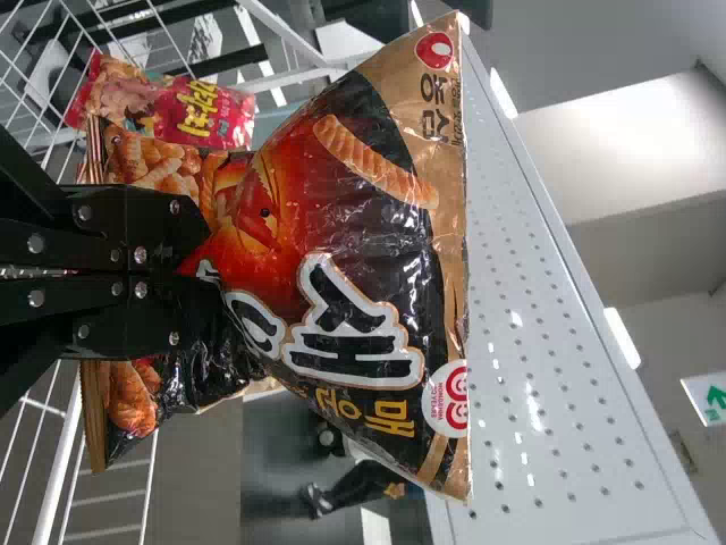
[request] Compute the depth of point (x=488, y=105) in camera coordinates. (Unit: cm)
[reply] 59.0 centimeters from the camera.
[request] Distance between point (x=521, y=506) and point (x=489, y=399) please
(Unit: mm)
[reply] Around 84 millimeters.
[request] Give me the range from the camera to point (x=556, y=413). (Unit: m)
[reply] Around 0.364 meters.
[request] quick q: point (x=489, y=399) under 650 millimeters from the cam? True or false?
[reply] True
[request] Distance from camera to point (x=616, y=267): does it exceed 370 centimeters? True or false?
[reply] False
